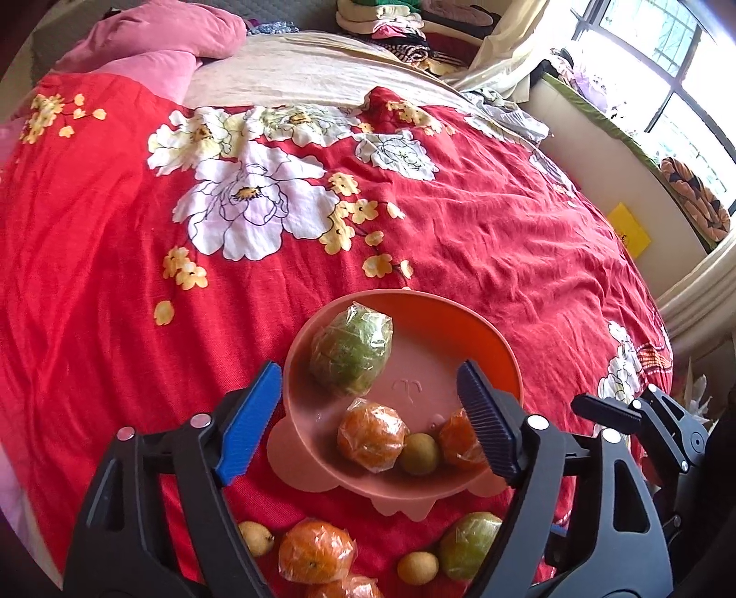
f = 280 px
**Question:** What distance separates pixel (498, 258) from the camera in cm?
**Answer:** Roughly 25.5cm.

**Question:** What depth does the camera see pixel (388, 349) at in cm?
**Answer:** Maybe 16.1cm.

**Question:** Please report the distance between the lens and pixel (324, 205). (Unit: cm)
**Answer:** About 23.4cm.

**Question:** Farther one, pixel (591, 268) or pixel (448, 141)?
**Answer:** It would be pixel (448, 141).

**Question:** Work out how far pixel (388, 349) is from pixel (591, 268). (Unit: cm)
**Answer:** That's roughly 31.1cm.

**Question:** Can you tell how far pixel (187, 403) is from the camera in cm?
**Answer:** Pixel (187, 403) sits about 13.1cm away.

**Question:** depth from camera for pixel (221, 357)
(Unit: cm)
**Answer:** Pixel (221, 357) sits about 15.1cm away.

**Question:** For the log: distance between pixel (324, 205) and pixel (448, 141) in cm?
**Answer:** approx 25.2cm

